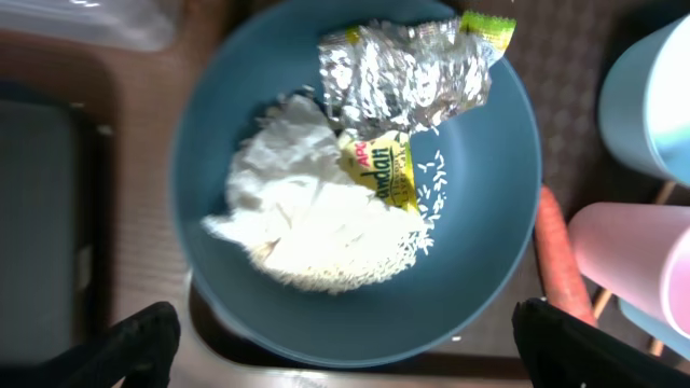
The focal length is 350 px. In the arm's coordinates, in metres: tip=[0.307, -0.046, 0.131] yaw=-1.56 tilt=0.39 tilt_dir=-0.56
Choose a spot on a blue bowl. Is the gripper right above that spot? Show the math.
Blue bowl: at (364, 328)
Going straight down, the gripper lands at: (303, 227)
Gap right in the picture ≈ 0.036 m
Gap up in the picture ≈ -0.064 m
Picture right, in the arm's axes = (cos(yaw), sin(yaw)) = (cos(-1.56), sin(-1.56)) = (0.011, -1.000)
Picture up, in the arm's axes = (-sin(yaw), cos(yaw)) = (1.000, 0.011)
Move = gap right · picture right + gap up · picture up = 0.036 · (0.011, -1.000) + (-0.064) · (1.000, 0.011) = (-0.064, -0.037) m
Target = tip + move = (0.307, -0.046) + (-0.064, -0.037) = (0.243, -0.083) m
Distance to move = √((-0.064)² + (-0.037)²) = 0.074 m
Lined up (within 0.02 m)? 0.074 ≥ 0.02, so no
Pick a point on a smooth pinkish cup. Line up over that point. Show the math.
Smooth pinkish cup: at (629, 237)
Going straight down, the gripper lands at: (303, 227)
Gap right in the picture ≈ 0.197 m
Gap up in the picture ≈ -0.007 m
Picture right, in the arm's axes = (cos(yaw), sin(yaw)) = (cos(-1.56), sin(-1.56)) = (0.011, -1.000)
Picture up, in the arm's axes = (-sin(yaw), cos(yaw)) = (1.000, 0.011)
Move = gap right · picture right + gap up · picture up = 0.197 · (0.011, -1.000) + (-0.007) · (1.000, 0.011) = (-0.005, -0.197) m
Target = tip + move = (0.307, -0.046) + (-0.005, -0.197) = (0.302, -0.243) m
Distance to move = √((-0.005)² + (-0.197)²) = 0.197 m
Lined up before the move (within 0.02 m)? 0.197 ≥ 0.02, so no
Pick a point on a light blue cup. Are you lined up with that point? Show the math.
Light blue cup: at (643, 98)
Going straight down, the gripper lands at: (303, 227)
Gap right in the picture ≈ 0.205 m
Gap up in the picture ≈ 0.078 m
Picture right, in the arm's axes = (cos(yaw), sin(yaw)) = (cos(-1.56), sin(-1.56)) = (0.011, -1.000)
Picture up, in the arm's axes = (-sin(yaw), cos(yaw)) = (1.000, 0.011)
Move = gap right · picture right + gap up · picture up = 0.205 · (0.011, -1.000) + 0.078 · (1.000, 0.011) = (0.080, -0.204) m
Target = tip + move = (0.307, -0.046) + (0.080, -0.204) = (0.387, -0.250) m
Distance to move = √(0.080² + (-0.204)²) = 0.219 m
Lined up (within 0.02 m)? 0.219 ≥ 0.02, so no
